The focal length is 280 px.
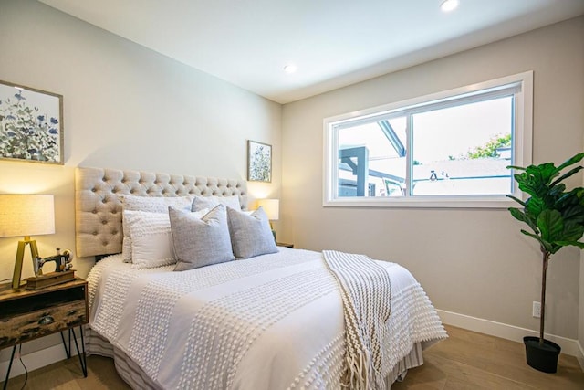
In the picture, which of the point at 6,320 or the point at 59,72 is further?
the point at 59,72

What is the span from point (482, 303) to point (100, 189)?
345cm

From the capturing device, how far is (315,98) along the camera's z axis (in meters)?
3.79

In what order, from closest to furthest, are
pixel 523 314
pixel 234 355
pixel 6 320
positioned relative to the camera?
pixel 234 355
pixel 6 320
pixel 523 314

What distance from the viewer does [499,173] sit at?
2.58 meters

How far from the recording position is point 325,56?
9.11 feet

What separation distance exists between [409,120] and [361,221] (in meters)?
1.25

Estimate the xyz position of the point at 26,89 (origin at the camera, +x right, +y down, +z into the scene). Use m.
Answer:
(-1.88, -0.75, 1.98)

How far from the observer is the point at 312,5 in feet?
6.81

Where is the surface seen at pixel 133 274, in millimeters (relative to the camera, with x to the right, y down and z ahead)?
(-1014, 508, 1798)

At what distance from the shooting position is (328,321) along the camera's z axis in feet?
3.98

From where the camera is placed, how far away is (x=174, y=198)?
8.46 feet

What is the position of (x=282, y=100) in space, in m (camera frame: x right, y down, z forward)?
(-0.14, -1.34, 3.97)

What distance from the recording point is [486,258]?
99.7 inches

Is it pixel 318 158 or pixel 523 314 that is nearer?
pixel 523 314

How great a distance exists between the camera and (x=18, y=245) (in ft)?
5.77

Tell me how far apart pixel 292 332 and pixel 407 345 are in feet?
3.41

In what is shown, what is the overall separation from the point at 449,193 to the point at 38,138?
3.56 metres

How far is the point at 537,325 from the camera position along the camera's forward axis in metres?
2.31

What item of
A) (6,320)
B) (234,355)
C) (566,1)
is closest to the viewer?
(234,355)

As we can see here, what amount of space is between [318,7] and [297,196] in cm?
234

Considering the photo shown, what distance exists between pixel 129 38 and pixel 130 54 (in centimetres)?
13
